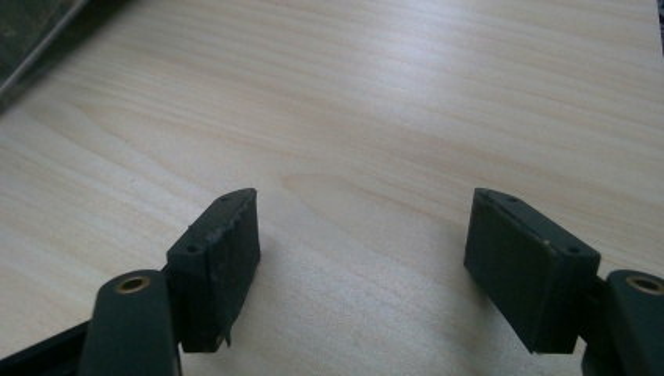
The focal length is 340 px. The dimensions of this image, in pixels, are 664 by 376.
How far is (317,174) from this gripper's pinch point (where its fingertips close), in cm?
2.0

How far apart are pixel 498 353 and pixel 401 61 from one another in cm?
11.8

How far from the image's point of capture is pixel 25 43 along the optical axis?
13.3 centimetres

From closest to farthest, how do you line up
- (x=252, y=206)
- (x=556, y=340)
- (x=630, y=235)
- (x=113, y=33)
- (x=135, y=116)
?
1. (x=556, y=340)
2. (x=252, y=206)
3. (x=630, y=235)
4. (x=135, y=116)
5. (x=113, y=33)

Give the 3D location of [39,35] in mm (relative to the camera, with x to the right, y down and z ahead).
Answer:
(-117, -61, 136)

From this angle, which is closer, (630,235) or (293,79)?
(630,235)

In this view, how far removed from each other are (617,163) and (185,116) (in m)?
0.16

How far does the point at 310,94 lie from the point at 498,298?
0.10 meters

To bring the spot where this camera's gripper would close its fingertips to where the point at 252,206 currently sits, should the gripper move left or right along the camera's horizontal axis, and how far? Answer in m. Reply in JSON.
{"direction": "left", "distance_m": 0.029}

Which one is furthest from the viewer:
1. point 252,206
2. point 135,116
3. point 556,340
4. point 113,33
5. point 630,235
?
point 113,33

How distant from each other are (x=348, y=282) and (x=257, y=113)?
76mm

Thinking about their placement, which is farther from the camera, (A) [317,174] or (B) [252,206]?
(A) [317,174]

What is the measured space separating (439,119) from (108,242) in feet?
0.41

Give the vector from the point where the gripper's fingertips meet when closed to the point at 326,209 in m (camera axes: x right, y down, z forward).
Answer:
(-0.010, 0.001, 0.002)

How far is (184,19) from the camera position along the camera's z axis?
16.8cm

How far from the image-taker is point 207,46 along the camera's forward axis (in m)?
0.16

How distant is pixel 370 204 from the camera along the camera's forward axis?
4.54 inches

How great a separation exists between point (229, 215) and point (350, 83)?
3.58 inches

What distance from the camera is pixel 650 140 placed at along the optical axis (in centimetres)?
12.9

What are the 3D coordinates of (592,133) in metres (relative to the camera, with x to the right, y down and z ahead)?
(0.101, -0.021, 0.130)

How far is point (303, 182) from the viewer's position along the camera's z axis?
0.392 ft

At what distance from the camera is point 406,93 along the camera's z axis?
0.464 feet

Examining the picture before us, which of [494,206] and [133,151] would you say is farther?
[133,151]

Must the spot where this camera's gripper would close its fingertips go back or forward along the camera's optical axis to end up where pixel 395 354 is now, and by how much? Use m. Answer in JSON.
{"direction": "back", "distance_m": 0.020}

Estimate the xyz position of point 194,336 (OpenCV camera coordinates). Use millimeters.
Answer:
(-26, 29, 66)

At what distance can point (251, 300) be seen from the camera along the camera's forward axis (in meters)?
0.10

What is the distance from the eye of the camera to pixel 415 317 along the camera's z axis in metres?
0.10
